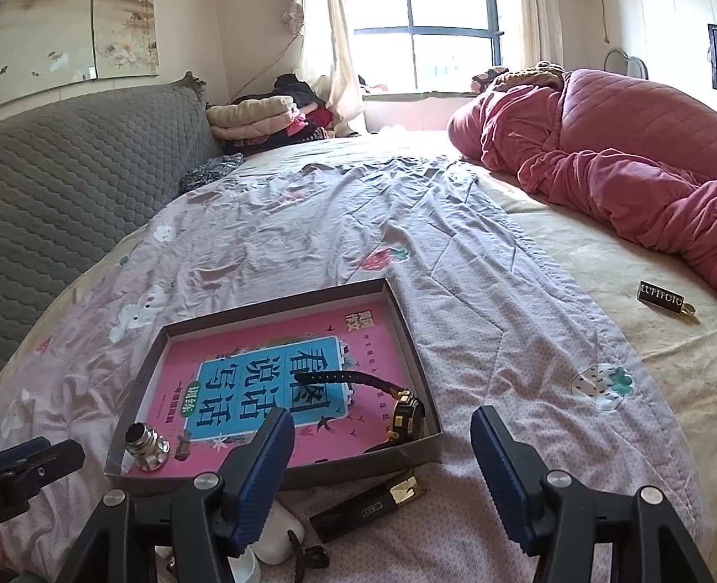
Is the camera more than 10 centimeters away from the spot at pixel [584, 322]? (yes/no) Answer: Yes.
